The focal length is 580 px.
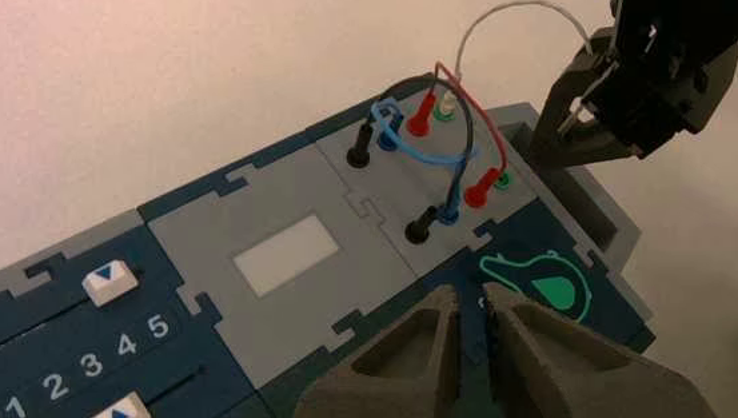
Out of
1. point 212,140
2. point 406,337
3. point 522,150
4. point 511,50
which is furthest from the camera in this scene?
point 511,50

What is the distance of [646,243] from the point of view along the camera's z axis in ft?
1.508

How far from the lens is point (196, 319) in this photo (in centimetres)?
28.1

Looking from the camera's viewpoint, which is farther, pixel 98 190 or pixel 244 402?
pixel 98 190

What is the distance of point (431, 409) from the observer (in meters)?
0.079

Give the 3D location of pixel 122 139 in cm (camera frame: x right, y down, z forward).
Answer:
(-16.6, -4.7, 41.1)

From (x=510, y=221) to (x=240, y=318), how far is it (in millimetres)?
162

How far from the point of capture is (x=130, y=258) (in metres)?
0.289

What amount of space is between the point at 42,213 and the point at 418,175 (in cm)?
23.4

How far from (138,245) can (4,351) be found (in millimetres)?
68

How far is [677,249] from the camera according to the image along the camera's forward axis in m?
0.464

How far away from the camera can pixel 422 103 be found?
0.356 metres

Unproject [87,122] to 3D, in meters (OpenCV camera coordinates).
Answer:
(-0.189, -0.059, 0.413)

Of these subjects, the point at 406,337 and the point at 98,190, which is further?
the point at 98,190

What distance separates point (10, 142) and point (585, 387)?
1.356ft

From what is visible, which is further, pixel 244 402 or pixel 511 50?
pixel 511 50

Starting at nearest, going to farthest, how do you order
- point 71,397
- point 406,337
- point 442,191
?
point 406,337 → point 71,397 → point 442,191

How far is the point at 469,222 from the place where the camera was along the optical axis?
0.334 meters

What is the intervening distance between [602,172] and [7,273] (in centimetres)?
42.4

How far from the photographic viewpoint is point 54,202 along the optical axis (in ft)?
1.257

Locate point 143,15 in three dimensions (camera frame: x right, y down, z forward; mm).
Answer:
(-170, -148, 461)

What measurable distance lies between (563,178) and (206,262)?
8.87 inches

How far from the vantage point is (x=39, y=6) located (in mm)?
446
